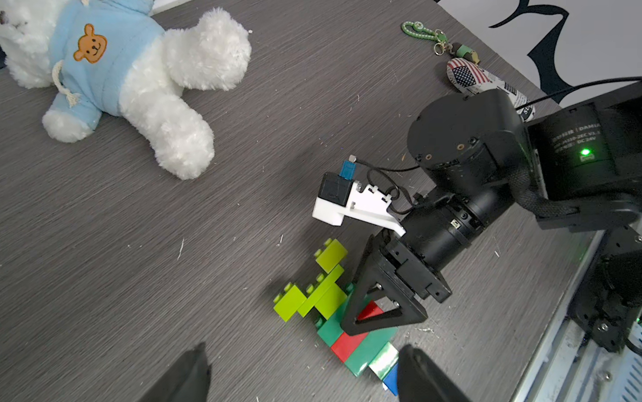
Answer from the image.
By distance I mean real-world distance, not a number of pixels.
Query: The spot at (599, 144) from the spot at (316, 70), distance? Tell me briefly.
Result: About 38.1 cm apart.
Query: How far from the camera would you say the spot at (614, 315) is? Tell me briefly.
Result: Around 41.7 cm.
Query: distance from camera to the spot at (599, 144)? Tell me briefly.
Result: 21.4 cm or so.
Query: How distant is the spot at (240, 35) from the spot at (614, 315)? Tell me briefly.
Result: Just about 57.8 cm.
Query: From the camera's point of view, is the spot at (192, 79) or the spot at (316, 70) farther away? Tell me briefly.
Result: Probably the spot at (316, 70).
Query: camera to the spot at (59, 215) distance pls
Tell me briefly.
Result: It's about 30.8 cm away.
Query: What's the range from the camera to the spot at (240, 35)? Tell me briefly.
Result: I'd say 31.5 cm.
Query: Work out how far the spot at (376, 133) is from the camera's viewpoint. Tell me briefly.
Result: That's 46.6 cm.
